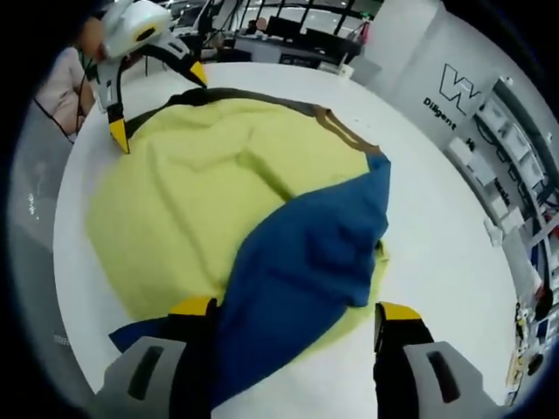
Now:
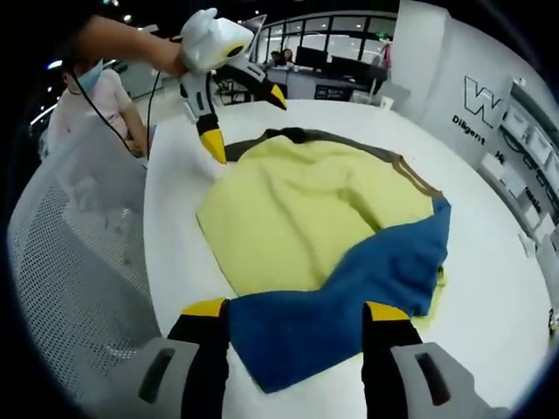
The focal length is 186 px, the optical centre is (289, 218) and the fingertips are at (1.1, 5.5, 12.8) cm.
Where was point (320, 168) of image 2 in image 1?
[214, 132]
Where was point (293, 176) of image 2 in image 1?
[180, 148]
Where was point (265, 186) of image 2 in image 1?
[149, 168]
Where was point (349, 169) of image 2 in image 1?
[251, 126]
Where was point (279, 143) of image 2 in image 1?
[172, 113]
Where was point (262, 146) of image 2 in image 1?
[154, 119]
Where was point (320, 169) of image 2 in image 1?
[214, 133]
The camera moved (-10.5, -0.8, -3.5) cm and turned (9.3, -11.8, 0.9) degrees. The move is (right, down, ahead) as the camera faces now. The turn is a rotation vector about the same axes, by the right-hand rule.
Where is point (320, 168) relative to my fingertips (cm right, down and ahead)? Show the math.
Match in image 1: (214, 132)
Lens distortion: too large to triangulate
Estimated depth: about 27.1 cm
Right of the camera: about 4.6 cm
Down from the camera: about -7.5 cm
From the fingertips = (right, down, depth) - fingertips = (4.6, -7.5, 27.1) - (1.1, 5.5, 12.8) = (3.5, -13.0, 14.3) cm
Is that point where the fingertips would close? no
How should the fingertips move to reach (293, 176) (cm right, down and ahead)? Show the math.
Match in image 1: (180, 148)
Lens distortion: too large to triangulate
Estimated depth: about 25.8 cm
Right of the camera = (x - centre x) * depth / focal length = (293 - 289) * 25.8 / 186 = 0.6 cm
Down from the camera = (y - centre y) * depth / focal length = (176 - 218) * 25.8 / 186 = -5.8 cm
From the fingertips = (right, down, depth) - fingertips = (0.6, -5.8, 25.8) - (1.1, 5.5, 12.8) = (-0.5, -11.3, 13.0) cm
Is that point where the fingertips would close? no
